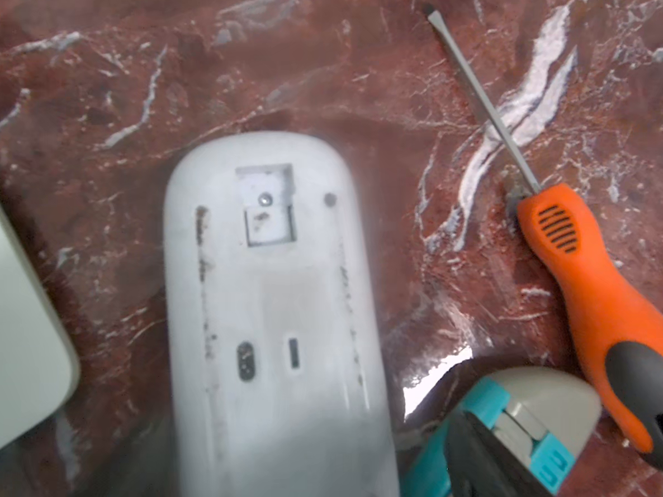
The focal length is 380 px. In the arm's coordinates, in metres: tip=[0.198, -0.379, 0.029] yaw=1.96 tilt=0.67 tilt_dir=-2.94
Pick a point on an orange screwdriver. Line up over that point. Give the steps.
Orange screwdriver: at (644, 374)
Where the gripper would land: (307, 426)
Offset right in the image ≈ 0.093 m
Offset up in the image ≈ 0.010 m
Image right, in the arm's axes = (cos(yaw), sin(yaw)) = (cos(1.96), sin(1.96)) = (-0.379, 0.925)
Image up, in the arm's axes = (-sin(yaw), cos(yaw)) = (-0.925, -0.379)
Move = offset right · image right + offset up · image up = 0.093 · (-0.379, 0.925) + 0.010 · (-0.925, -0.379) = (-0.044, 0.082) m
Target = tip + move = (0.198, -0.379) + (-0.044, 0.082) = (0.154, -0.297) m
Distance to move = √((-0.044)² + 0.082²) = 0.093 m
Lined up before moving (within 0.02 m)? 0.093 ≥ 0.02, so no
